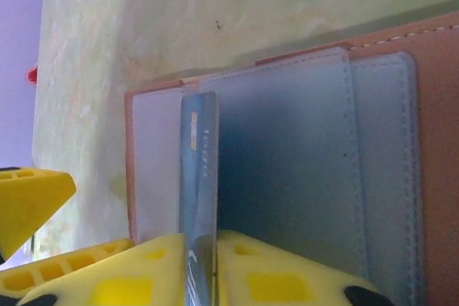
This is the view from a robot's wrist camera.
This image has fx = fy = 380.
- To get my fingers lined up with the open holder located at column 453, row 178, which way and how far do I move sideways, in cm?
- I need to move sideways to line up with the open holder located at column 453, row 178, and the move is 4.3 centimeters to the right.
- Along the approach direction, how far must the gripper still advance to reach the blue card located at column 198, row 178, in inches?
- To be level with the blue card located at column 198, row 178, the gripper must still advance 0.6 inches.
